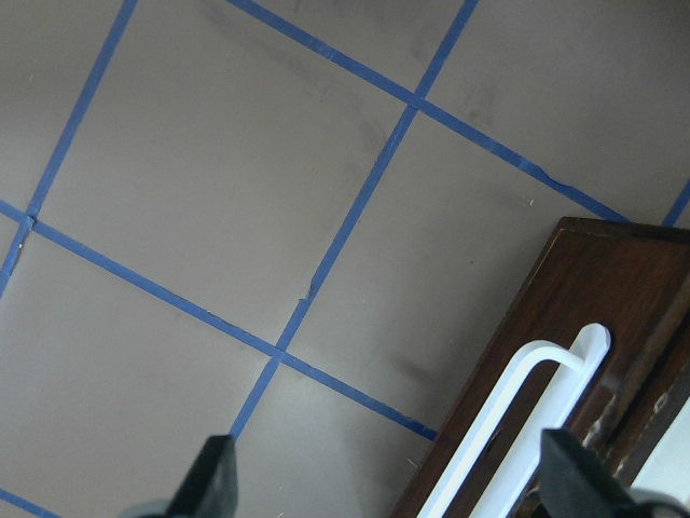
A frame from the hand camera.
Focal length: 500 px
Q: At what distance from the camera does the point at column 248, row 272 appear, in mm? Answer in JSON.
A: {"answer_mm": 428}
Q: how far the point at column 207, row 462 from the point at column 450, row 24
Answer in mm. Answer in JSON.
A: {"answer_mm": 383}
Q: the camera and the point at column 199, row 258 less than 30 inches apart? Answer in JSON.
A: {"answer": true}
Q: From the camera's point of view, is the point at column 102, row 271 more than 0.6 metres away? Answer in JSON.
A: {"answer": false}
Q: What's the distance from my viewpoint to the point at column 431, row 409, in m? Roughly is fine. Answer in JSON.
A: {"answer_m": 0.45}
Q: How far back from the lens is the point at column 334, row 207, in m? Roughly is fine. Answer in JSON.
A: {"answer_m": 0.42}
